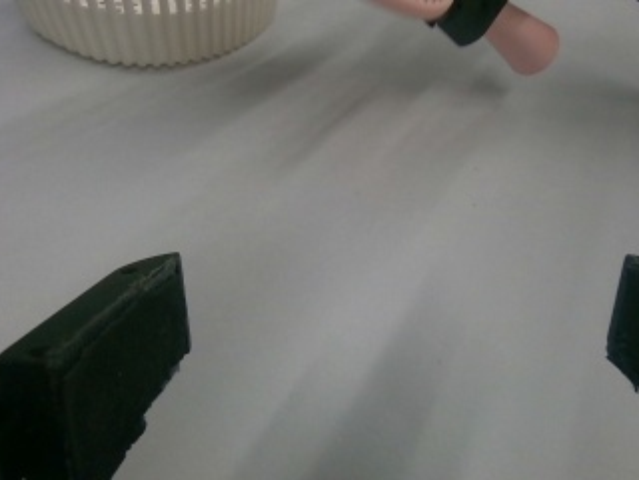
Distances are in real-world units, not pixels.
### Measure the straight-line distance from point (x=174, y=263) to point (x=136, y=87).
7.3 inches.

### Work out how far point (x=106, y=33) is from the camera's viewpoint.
8.8 inches.

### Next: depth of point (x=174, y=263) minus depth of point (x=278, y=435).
-2.1 inches.

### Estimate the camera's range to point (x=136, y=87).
9.3 inches.

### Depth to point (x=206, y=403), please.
5.6 inches.

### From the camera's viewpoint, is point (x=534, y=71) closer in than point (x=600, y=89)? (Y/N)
Y.

